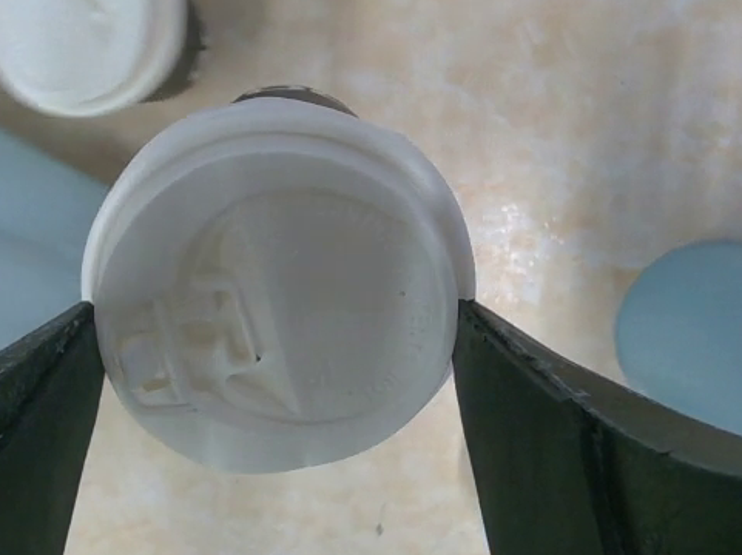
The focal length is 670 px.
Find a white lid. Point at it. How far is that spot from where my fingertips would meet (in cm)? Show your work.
Where the fingertips would meet: at (280, 314), depth ≈ 14.9 cm
White lid: at (281, 262), depth ≈ 13.8 cm
Ahead = object depth - fingertip depth = 13.8 - 14.9 = -1.1 cm
Right of the fingertips ≈ 0.0 cm
Down from the fingertips ≈ -1.2 cm
Distance = sqrt(ahead^2 + right^2 + down^2) = sqrt((-1.1)^2 + 0.0^2 + (-1.2)^2) = 1.6 cm
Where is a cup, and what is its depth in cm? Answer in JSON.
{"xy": [741, 318], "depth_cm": 27.8}
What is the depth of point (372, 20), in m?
0.375
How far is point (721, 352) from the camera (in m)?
0.280
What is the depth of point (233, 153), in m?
0.131
